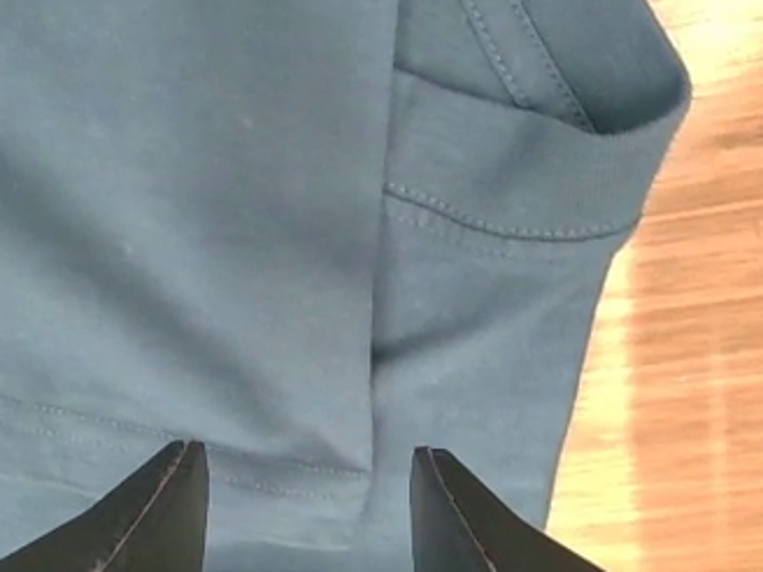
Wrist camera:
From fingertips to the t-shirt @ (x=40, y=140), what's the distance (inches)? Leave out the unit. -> 4.3
